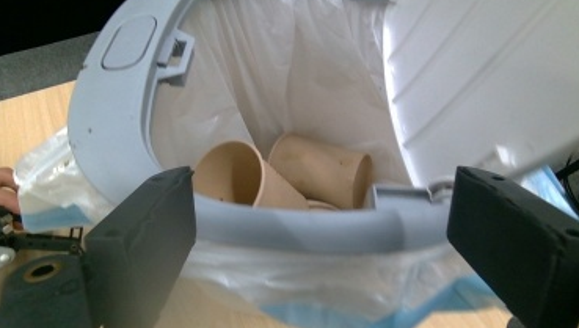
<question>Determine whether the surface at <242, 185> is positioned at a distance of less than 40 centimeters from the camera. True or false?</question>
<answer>True</answer>
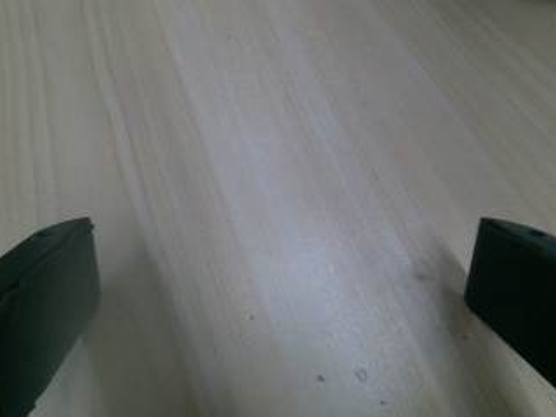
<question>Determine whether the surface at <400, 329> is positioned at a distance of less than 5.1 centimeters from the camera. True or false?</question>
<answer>False</answer>
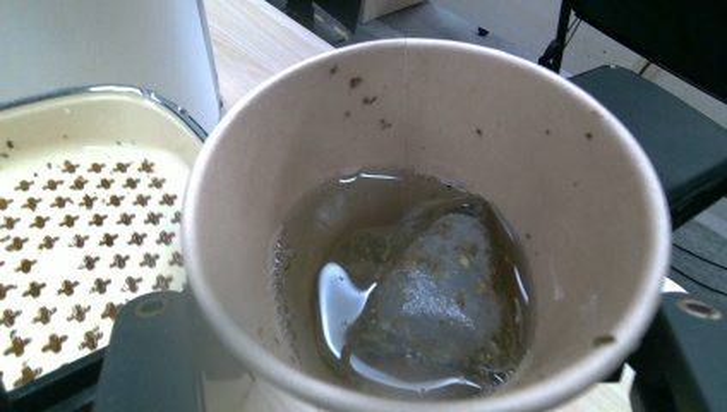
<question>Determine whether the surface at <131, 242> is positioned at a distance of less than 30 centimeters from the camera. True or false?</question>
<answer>True</answer>
